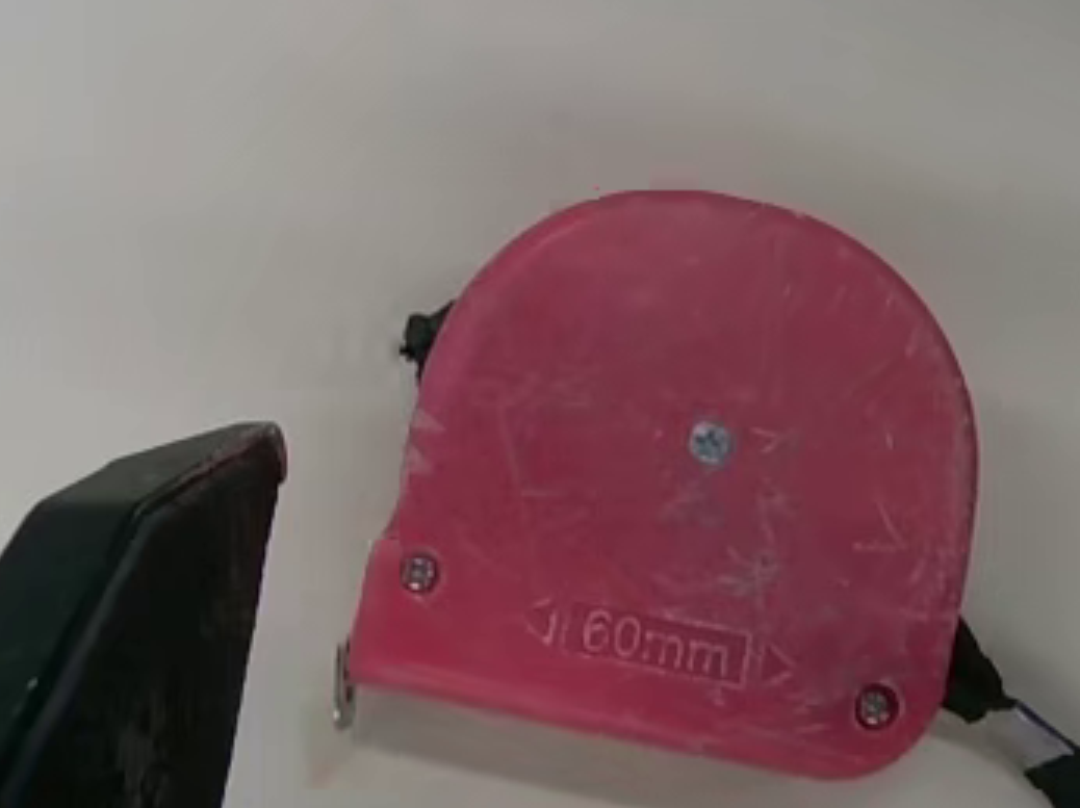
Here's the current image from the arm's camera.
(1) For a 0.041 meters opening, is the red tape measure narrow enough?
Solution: No.
